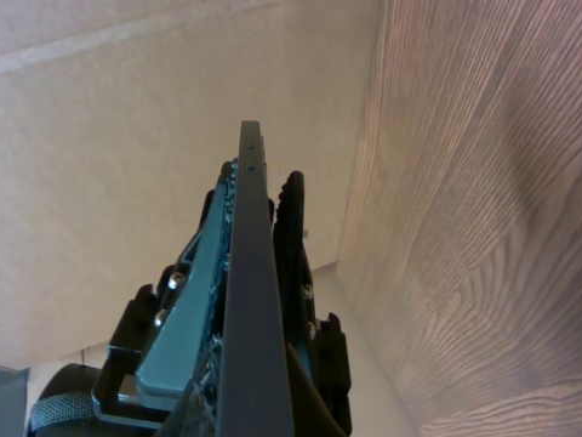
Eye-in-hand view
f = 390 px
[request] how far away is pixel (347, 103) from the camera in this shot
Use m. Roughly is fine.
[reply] 0.53
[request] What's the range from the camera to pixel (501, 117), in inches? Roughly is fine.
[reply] 13
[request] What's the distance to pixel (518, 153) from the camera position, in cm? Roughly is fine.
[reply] 33
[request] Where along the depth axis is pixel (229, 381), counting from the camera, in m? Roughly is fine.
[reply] 0.06
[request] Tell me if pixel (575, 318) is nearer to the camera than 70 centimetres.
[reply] yes
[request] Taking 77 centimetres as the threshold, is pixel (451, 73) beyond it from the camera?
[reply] no
